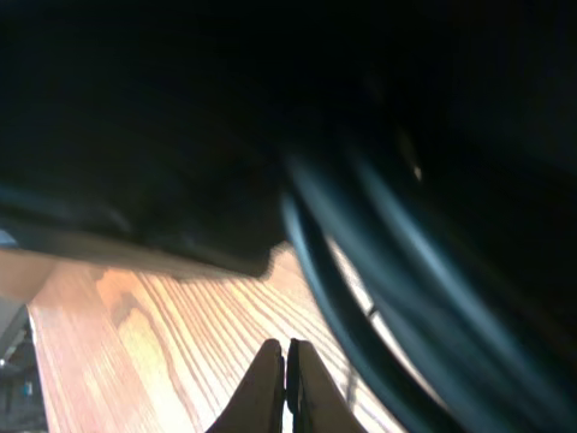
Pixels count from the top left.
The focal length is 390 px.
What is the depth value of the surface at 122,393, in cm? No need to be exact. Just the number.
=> 39
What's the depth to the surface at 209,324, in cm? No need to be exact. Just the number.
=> 35
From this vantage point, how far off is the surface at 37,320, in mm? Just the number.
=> 622
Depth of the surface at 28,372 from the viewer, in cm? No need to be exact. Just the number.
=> 179
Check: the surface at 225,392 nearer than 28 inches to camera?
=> yes
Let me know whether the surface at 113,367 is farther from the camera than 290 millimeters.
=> yes
